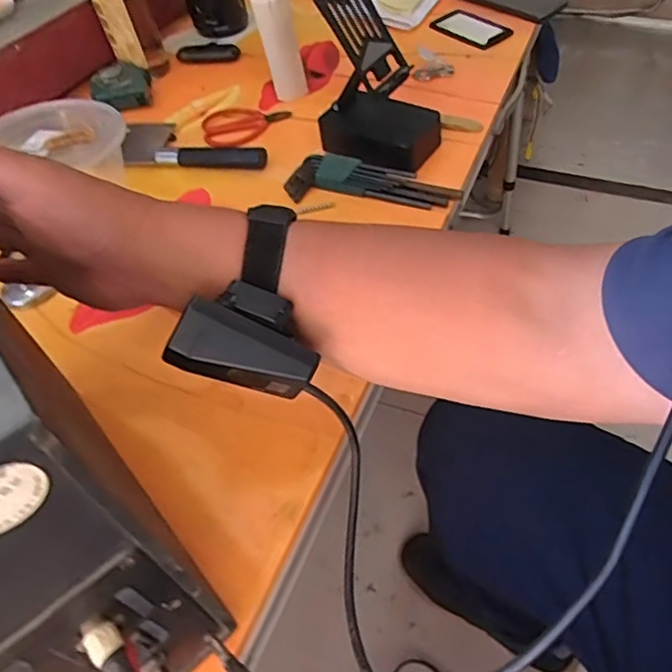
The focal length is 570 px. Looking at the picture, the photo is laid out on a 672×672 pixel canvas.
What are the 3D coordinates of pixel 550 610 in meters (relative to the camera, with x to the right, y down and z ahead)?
(0.166, 0.210, 0.435)

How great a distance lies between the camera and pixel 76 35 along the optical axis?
0.731 m

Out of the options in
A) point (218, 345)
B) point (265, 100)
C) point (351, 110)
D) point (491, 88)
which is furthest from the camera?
point (265, 100)

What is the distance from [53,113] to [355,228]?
0.431 meters

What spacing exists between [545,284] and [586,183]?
1.174 metres

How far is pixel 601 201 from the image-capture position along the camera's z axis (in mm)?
1262

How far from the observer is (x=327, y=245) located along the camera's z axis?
12.28 inches

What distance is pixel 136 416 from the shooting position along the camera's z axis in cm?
45.8

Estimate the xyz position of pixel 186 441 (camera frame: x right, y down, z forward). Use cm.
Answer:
(-10.4, 7.5, 43.7)

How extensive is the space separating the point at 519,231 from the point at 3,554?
4.066ft

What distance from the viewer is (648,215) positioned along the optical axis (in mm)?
1209

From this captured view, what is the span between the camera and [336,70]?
751mm

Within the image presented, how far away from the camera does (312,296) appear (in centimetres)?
30.6

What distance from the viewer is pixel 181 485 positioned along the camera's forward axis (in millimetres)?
416

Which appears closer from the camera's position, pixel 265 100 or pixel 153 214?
pixel 153 214

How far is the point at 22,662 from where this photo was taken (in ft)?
0.793

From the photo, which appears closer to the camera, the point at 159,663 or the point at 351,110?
the point at 159,663

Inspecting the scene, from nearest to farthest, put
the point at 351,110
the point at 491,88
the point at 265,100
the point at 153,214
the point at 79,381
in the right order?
the point at 153,214, the point at 79,381, the point at 351,110, the point at 491,88, the point at 265,100

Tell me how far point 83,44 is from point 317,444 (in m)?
0.626

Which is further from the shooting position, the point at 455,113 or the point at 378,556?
the point at 378,556

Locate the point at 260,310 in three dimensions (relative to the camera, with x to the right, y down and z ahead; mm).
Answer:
(-36, -14, 295)

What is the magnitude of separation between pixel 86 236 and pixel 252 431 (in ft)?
0.597

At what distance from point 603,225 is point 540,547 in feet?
3.342
